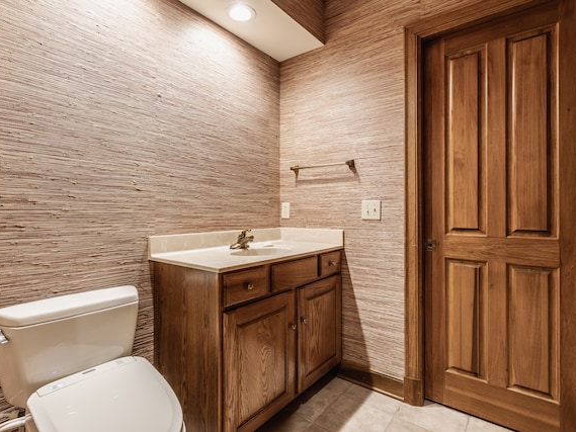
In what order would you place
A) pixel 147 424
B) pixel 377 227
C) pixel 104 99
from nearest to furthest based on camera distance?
1. pixel 147 424
2. pixel 104 99
3. pixel 377 227

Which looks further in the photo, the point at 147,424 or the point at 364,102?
the point at 364,102

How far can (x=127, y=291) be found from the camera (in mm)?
1281

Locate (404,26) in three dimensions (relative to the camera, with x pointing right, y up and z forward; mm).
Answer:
(686, 1118, 1770)

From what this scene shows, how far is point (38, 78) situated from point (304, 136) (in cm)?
154

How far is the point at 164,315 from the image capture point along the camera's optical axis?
1.46m

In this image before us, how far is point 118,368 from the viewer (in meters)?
1.14

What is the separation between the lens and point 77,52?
4.11 feet

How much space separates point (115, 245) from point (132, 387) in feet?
2.07

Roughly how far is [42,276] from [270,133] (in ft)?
5.42

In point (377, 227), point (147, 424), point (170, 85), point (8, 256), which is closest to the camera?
point (147, 424)

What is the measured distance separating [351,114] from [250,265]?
4.12ft

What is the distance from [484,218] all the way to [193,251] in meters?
1.62

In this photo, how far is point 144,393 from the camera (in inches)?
41.2

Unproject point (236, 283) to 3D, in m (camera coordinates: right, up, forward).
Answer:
(-0.23, -0.29, 1.28)

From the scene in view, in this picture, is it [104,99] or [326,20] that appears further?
[326,20]

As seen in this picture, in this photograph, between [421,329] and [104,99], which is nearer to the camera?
[104,99]

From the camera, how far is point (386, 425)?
156 cm

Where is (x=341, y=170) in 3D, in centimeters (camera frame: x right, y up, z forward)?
(36, 31, 204)

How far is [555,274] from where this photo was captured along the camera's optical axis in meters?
1.46

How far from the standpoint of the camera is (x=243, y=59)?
2035mm

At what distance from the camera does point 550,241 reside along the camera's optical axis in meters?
1.47

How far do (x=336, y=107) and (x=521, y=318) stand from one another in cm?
161
